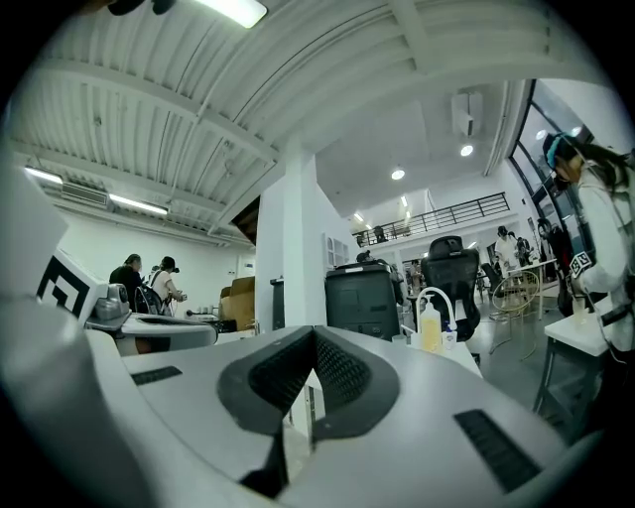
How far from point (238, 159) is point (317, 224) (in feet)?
5.33

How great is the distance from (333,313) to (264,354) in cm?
117.4

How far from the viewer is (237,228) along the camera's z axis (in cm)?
333.6

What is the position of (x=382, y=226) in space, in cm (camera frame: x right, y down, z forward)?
(283.9, -110.4, 618.6)

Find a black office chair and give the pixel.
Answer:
(457, 267)

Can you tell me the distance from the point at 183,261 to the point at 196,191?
6.747ft

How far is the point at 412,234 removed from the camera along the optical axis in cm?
558.9

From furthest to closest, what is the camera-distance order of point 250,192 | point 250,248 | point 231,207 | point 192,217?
point 250,248
point 192,217
point 231,207
point 250,192

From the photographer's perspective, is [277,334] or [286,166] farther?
[286,166]

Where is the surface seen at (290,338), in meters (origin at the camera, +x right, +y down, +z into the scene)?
(-0.017, 0.054, 0.085)

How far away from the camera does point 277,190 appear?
7.116 ft

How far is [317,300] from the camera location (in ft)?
3.48

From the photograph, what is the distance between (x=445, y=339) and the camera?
519 mm

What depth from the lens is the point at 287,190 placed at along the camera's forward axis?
132.1 cm

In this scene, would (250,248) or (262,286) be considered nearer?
(262,286)

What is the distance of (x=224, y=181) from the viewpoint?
214.6cm

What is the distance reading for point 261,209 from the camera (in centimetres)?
206.9
